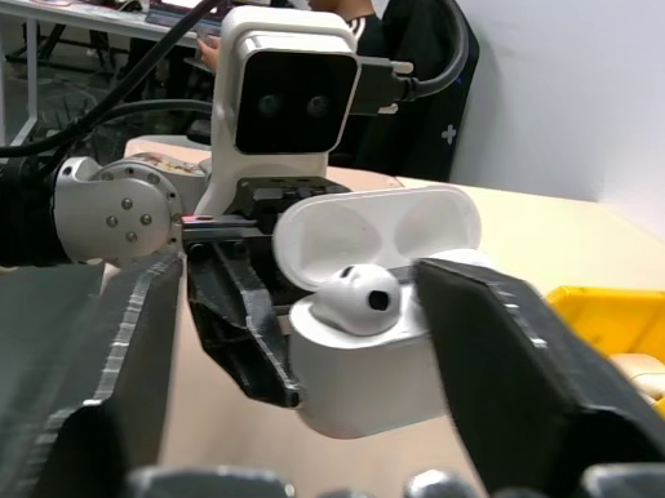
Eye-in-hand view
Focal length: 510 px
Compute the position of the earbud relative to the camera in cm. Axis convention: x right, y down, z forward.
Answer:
1.8, 1.2, 10.0
